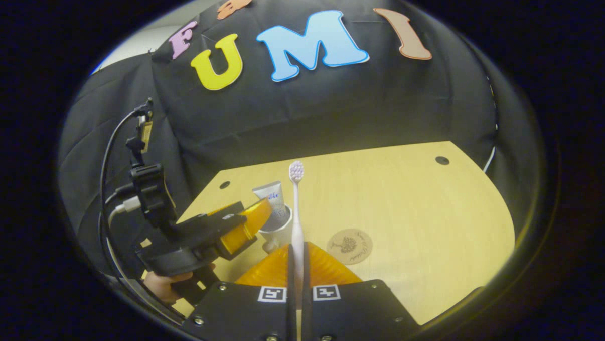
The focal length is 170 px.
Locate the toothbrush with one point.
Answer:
(296, 212)

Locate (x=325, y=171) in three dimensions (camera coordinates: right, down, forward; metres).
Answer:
(0.076, 0.002, 0.522)

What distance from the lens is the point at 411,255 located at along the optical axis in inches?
7.43

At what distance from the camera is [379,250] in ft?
0.738

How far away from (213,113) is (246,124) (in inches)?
8.58

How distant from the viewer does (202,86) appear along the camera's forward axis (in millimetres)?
598

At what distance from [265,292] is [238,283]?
1.7 centimetres

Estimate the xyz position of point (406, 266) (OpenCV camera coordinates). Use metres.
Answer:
(0.170, 0.173, 0.175)

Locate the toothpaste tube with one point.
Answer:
(273, 201)

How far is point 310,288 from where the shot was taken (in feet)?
0.225

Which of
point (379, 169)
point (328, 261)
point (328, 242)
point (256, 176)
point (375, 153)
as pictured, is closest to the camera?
point (328, 261)

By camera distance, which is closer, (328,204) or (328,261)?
(328,261)

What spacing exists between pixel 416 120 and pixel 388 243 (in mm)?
490

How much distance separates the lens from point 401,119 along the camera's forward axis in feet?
1.545

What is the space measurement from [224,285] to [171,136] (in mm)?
1212

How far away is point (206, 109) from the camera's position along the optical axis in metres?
0.673

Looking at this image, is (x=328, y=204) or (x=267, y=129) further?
(x=267, y=129)

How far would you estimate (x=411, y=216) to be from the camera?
0.263 m

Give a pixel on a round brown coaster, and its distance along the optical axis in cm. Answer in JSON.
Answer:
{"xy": [349, 245], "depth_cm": 24.9}

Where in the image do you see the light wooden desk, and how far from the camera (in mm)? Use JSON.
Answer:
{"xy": [417, 207], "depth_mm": 277}

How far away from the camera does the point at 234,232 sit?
0.152 metres
